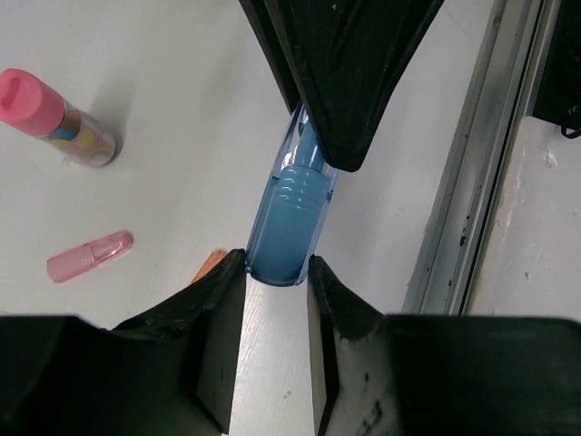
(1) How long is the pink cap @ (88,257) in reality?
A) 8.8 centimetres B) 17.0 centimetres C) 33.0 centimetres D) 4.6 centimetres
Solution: A) 8.8 centimetres
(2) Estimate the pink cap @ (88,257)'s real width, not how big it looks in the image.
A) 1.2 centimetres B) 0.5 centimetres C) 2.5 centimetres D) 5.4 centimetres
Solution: C) 2.5 centimetres
